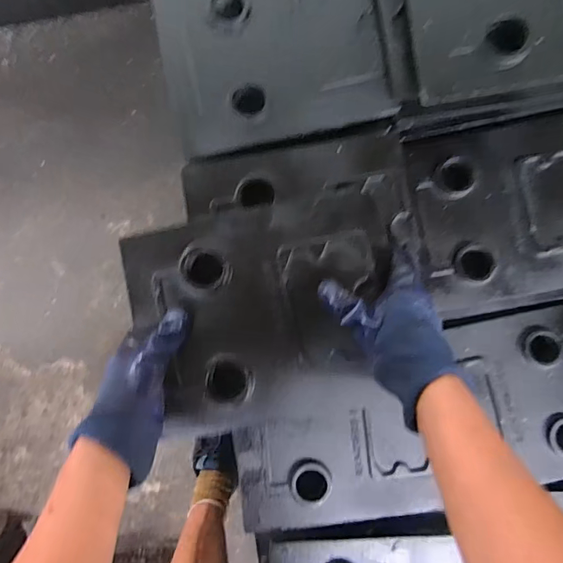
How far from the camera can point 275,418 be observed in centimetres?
52.0

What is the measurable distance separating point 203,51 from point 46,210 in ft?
1.952

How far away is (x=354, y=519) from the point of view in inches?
20.31

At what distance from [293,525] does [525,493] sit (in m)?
0.319

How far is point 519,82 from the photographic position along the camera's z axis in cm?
41.6

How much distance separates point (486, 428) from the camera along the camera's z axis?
0.298 metres

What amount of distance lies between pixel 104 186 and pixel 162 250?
572 mm

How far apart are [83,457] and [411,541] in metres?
0.396

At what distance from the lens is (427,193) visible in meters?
0.535

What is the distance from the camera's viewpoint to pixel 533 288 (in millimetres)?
528

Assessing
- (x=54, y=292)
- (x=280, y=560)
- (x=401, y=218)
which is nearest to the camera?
(x=401, y=218)

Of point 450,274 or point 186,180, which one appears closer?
point 186,180

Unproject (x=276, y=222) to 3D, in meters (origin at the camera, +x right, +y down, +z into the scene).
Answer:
(-0.005, -0.058, 0.414)

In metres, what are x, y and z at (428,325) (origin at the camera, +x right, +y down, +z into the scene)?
(0.127, 0.038, 0.373)

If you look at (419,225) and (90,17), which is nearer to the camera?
(419,225)

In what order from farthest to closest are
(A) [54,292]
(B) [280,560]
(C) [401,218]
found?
1. (A) [54,292]
2. (B) [280,560]
3. (C) [401,218]

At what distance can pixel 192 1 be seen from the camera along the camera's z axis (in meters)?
0.472

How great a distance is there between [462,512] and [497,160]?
419 millimetres

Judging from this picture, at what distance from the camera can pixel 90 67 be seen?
90.6 cm

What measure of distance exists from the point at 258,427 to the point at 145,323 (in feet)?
0.636

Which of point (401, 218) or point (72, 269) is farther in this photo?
point (72, 269)

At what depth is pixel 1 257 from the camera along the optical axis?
0.891 metres

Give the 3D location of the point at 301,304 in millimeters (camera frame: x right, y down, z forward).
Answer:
(19, 22, 418)
